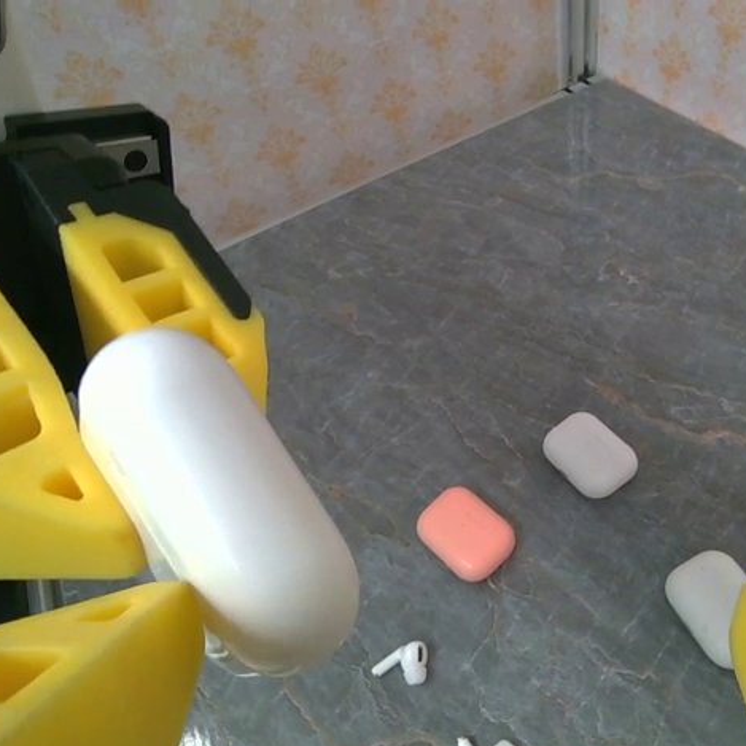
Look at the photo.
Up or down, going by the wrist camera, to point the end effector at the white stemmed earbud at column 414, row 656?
Down
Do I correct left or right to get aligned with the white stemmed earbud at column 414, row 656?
Left
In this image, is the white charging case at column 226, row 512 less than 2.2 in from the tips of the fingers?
Yes
